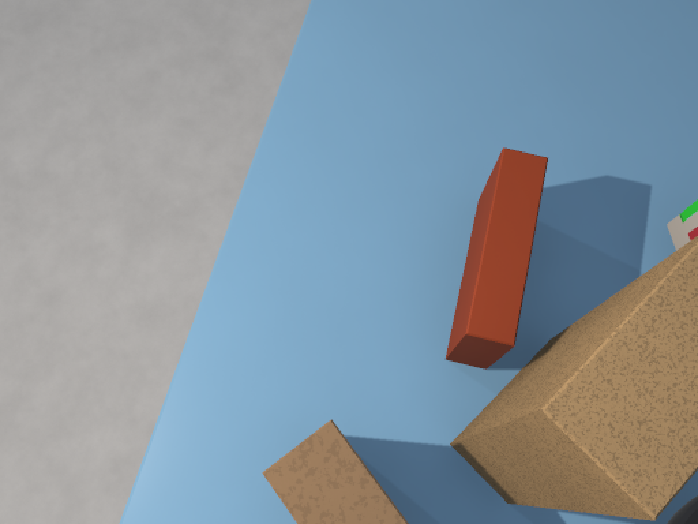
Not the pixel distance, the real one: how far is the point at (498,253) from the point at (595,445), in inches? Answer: approximately 6 inches
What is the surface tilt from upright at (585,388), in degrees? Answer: approximately 90 deg
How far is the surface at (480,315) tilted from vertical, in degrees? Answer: approximately 90 deg
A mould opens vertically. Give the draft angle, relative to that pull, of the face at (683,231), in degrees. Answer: approximately 0 deg
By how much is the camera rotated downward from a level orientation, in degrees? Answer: approximately 72 deg
